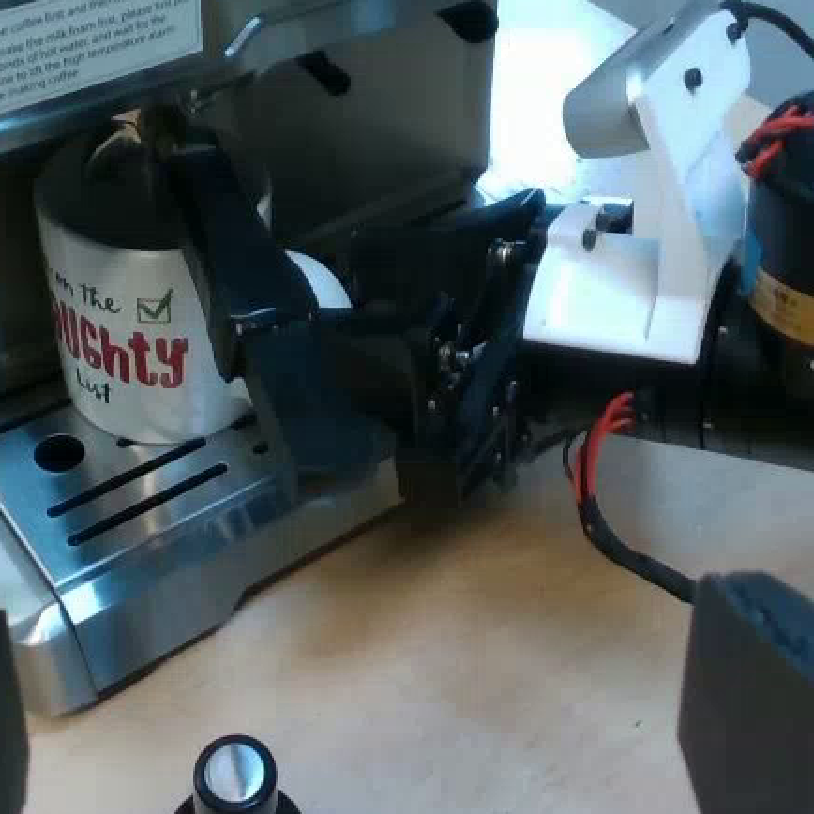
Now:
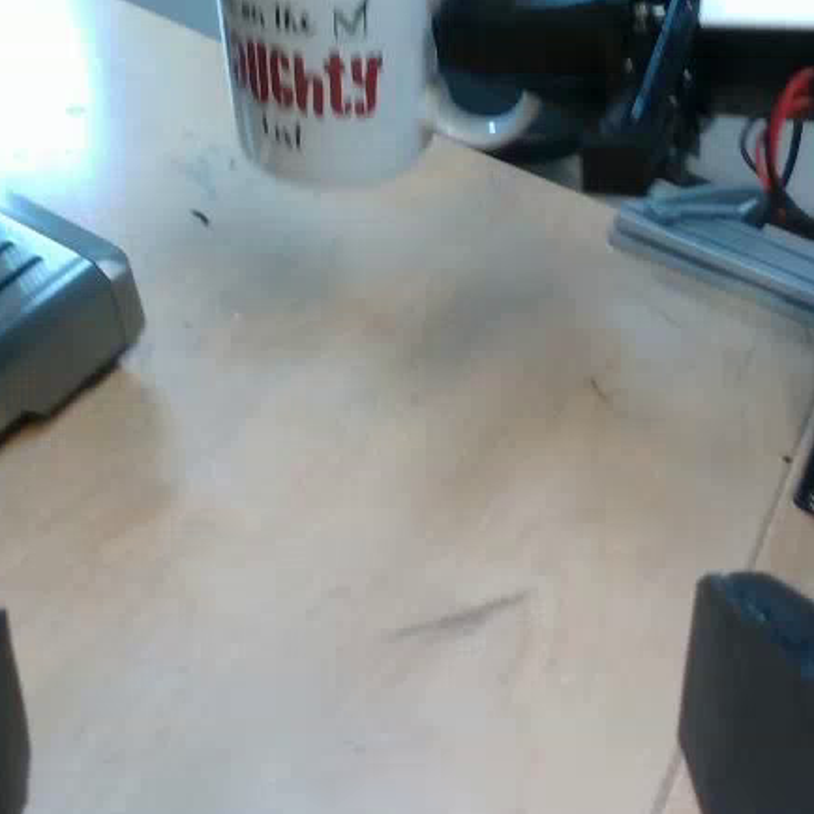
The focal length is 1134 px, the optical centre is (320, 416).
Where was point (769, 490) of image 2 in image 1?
out of view
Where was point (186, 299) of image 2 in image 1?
hidden
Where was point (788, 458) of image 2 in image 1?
out of view
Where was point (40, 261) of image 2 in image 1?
hidden
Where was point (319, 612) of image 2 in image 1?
hidden
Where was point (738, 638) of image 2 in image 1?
on the gripper
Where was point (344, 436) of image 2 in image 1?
out of view
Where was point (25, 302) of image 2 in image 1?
hidden
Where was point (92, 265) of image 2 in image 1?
hidden
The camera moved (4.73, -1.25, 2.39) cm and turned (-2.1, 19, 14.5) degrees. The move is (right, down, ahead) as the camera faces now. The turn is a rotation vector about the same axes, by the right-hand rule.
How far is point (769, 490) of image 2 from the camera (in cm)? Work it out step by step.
In image 1: out of view, so can't triangulate
Estimated depth ≈ 53.0 cm
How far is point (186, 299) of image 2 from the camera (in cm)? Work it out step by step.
In image 1: hidden, so can't triangulate
Estimated depth ≈ 57.0 cm
